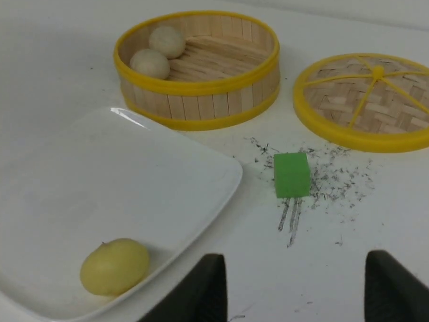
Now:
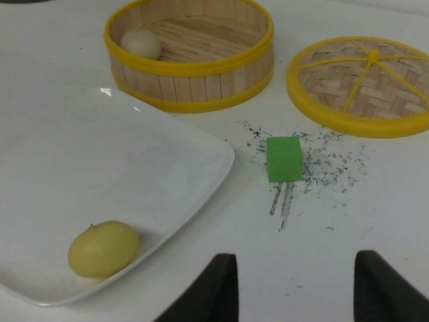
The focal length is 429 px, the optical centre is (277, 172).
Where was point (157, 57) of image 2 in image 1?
[165, 77]
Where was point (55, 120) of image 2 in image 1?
[67, 139]
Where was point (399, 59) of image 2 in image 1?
[403, 75]
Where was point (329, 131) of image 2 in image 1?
[335, 147]
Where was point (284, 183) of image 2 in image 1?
[292, 198]
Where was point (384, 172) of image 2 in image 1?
[391, 186]
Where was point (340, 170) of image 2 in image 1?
[347, 185]
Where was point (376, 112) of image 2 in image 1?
[382, 127]
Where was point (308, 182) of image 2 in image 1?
[315, 197]
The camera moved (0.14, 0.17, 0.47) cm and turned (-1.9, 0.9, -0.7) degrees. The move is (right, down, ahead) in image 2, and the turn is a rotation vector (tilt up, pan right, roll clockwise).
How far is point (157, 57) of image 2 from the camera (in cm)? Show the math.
Same point in image 1: (165, 77)
Lens distortion: small
Corrected for the turn = (165, 77) rotated by (1.9, -0.9, 0.7) degrees = (158, 60)
Disparity in y = 60 - 57 = 3 px, too small to triangulate
Depth: about 56.4 cm
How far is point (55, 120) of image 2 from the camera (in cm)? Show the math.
Same point in image 1: (67, 139)
Lens distortion: small
Corrected for the turn = (67, 139) rotated by (1.9, -0.9, 0.7) degrees = (58, 122)
Disparity in x = 58 - 55 = 3 px, too small to triangulate
Depth: about 50.8 cm
